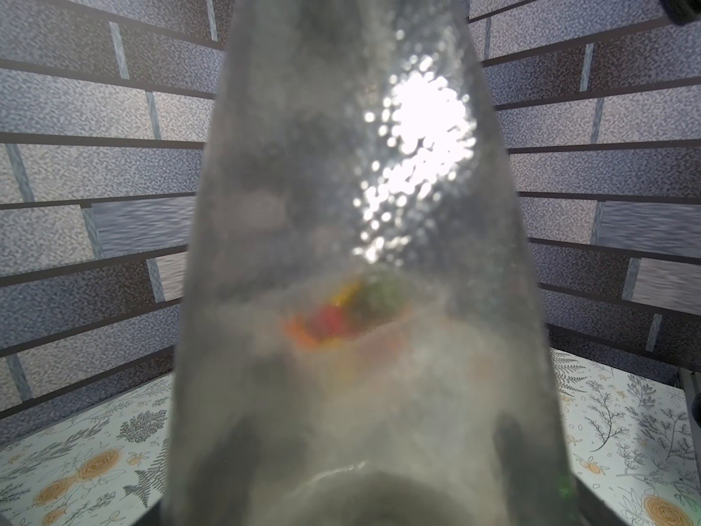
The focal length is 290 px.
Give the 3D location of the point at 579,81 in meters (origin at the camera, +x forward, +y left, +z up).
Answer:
(0.506, -0.420, 0.310)

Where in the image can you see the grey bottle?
(358, 273)

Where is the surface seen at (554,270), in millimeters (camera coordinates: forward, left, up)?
(600, -437, -15)

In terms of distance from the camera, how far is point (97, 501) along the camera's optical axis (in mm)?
356

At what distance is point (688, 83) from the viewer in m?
0.416

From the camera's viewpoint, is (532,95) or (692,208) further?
(532,95)

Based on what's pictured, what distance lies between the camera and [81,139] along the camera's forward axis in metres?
0.477

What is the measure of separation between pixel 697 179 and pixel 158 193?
2.975ft

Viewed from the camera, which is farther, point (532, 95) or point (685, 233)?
point (532, 95)

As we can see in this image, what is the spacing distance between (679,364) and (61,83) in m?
1.091

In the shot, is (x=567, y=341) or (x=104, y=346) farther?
(x=567, y=341)

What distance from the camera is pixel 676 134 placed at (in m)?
0.435

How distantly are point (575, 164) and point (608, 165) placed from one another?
52mm

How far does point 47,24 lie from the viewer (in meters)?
0.437

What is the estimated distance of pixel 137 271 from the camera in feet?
1.811

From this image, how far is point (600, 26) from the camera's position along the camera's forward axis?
473 mm

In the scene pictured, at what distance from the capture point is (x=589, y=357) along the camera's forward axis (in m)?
0.586

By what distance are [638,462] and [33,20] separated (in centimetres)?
94.9
